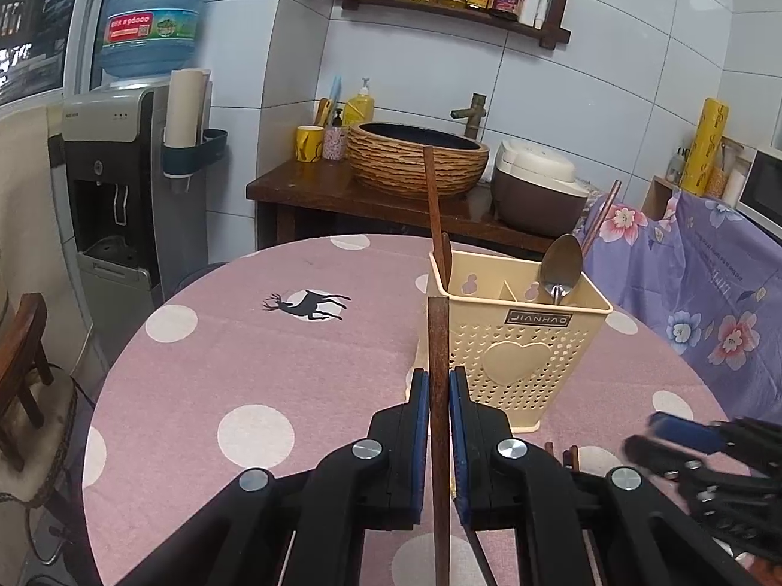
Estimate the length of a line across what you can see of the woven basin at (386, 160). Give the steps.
Actual span ≈ 34.4 cm
Opposite edges: (346, 151), (481, 173)
Span in the image = √((481 − 346)² + (173 − 151)²) = 137 px
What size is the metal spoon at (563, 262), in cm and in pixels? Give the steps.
Actual span ≈ 5.3 cm
Opposite edges: (549, 292), (576, 238)
Span in the image = √((576 − 549)² + (292 − 238)²) = 60 px
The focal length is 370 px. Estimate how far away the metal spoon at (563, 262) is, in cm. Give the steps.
Depth = focal length × actual span / span in the image = 370 × 5.3 / 60 = 32.7 cm
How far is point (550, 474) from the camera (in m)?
0.068
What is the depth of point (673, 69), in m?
0.992
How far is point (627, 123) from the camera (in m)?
1.121
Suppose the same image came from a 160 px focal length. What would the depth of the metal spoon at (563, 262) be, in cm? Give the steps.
Depth = focal length × actual span / span in the image = 160 × 5.3 / 60 = 14.1 cm
